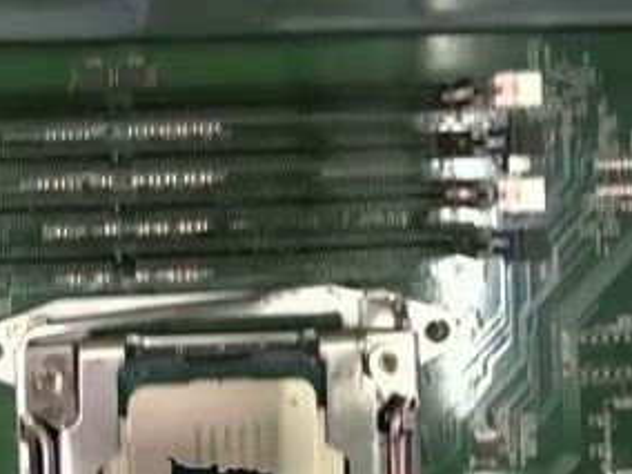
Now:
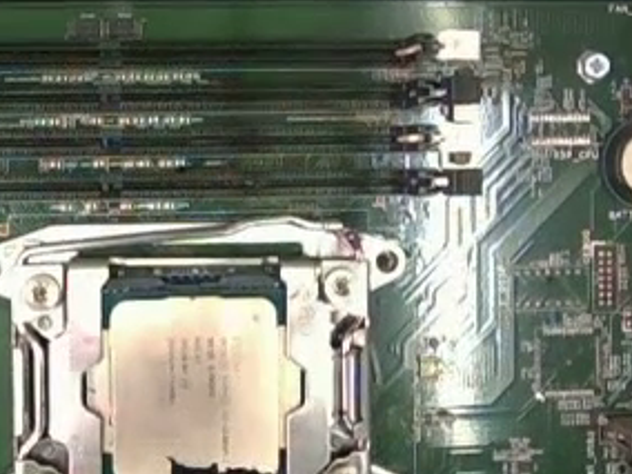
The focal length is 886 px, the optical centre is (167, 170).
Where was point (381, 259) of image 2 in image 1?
[430, 328]
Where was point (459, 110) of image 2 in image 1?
[517, 160]
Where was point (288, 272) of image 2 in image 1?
[327, 347]
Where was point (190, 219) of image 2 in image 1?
[214, 290]
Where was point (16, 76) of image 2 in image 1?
[15, 134]
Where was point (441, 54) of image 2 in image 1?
[498, 99]
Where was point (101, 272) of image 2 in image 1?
[116, 353]
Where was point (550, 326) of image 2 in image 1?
[621, 398]
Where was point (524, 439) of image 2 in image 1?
out of view
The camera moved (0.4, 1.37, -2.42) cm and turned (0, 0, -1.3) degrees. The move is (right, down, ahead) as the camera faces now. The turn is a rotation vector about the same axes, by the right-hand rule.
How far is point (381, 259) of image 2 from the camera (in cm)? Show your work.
Match in image 1: (430, 328)
Lens distortion: small
With the camera's turn undone = (430, 328) rotated by (0, 0, 1.3) degrees = (426, 334)
Shift in y = 334 - 259 = 75 px
Pixels from centre = 334 - 170 = 164 px
Depth = (focal length * move down - pixels from centre * move ahead) / shift = (886 * 1.37 - 164 * (-2.42)) / 75 = (1213.82 - (-396.88)) / 75 = 1610.7 / 75 = 21.5 cm
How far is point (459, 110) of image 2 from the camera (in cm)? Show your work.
Match in image 1: (517, 160)
Lens distortion: small
With the camera's turn undone = (517, 160) rotated by (0, 0, 1.3) degrees = (517, 168)
Shift in x = 517 - 459 = 58 px
Pixels from centre = 517 - 167 = 350 px
Depth = (focal length * move right - pixels from centre * move ahead) / shift = (886 * 0.4 - 350 * (-2.42)) / 58 = (354.4 - (-847)) / 58 = 1201.4 / 58 = 20.7 cm
